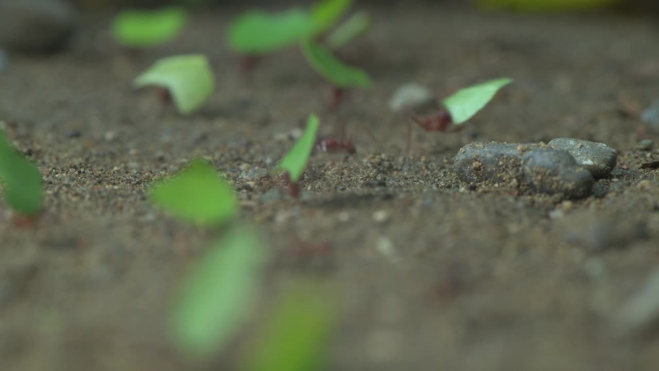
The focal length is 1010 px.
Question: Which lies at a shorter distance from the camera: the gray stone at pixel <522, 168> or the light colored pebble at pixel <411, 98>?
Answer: gray stone

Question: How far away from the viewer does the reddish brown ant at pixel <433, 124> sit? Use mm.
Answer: 183

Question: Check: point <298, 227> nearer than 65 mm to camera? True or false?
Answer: false

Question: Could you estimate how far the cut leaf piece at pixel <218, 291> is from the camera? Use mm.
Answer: 119

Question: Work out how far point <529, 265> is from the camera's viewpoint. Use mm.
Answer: 132

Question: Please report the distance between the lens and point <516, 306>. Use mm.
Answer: 125

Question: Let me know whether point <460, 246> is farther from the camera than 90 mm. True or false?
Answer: true

